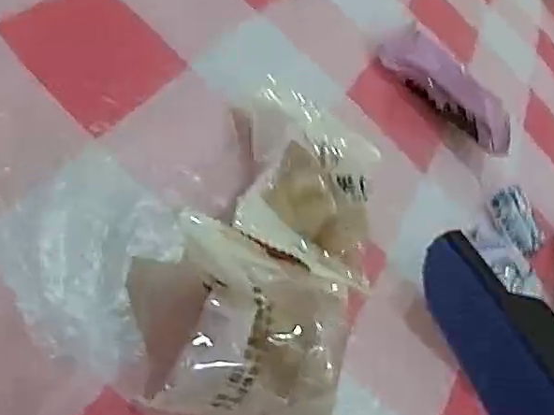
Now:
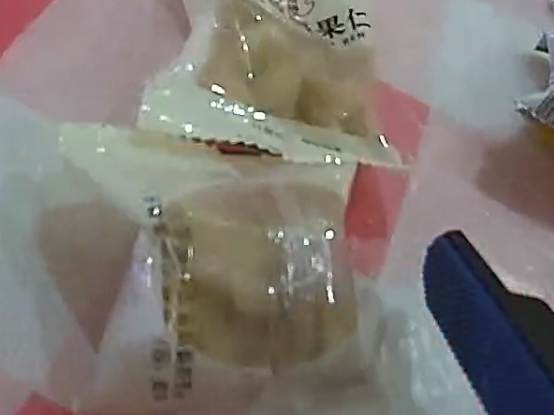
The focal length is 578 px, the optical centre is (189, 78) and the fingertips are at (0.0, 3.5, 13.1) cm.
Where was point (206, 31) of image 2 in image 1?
[277, 165]
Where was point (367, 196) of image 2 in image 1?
[352, 305]
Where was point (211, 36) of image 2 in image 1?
[278, 170]
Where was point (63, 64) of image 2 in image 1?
[159, 148]
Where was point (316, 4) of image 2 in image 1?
[339, 162]
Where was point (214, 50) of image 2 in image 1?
[278, 180]
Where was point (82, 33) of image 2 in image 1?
[175, 128]
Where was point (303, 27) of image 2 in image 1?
[334, 182]
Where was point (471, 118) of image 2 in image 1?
[411, 273]
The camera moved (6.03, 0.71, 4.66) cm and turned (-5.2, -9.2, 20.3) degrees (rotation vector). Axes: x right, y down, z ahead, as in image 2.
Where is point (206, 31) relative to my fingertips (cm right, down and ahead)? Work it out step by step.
In image 1: (277, 165)
Lens distortion: small
With the camera's turn undone = (277, 165) rotated by (5.2, 9.2, -20.3) degrees = (389, 62)
Disparity in x = 389 - 206 = 183 px
Pixels from centre = 389 - 189 = 200 px
Depth = (focal length * move right - pixels from centre * move ahead) / disparity = (578 * 6.03 - 200 * 4.66) / 183 = (3485.34 - 932) / 183 = 2553.34 / 183 = 14.0 cm
Right of the camera = (x - centre x) * depth / focal length = (206 - 189) * 14.0 / 578 = 0.4 cm
Down from the camera = (y - centre y) * depth / focal length = (31 - 78) * 14.0 / 578 = -1.1 cm
Offset = (right, down, depth) - fingertips = (0.4, -1.1, 14.0) - (0.0, 3.5, 13.1) = (0.4, -4.6, 0.9) cm
Is that point where the fingertips would close? no
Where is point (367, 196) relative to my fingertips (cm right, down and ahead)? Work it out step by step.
In image 1: (352, 305)
Lens distortion: too large to triangulate
Estimated depth ≈ 13.6 cm
Right of the camera ≈ 4.4 cm
Down from the camera ≈ 2.9 cm
Offset = (right, down, depth) - fingertips = (4.4, 2.9, 13.6) - (0.0, 3.5, 13.1) = (4.4, -0.6, 0.5) cm
Is that point where the fingertips would close? maybe
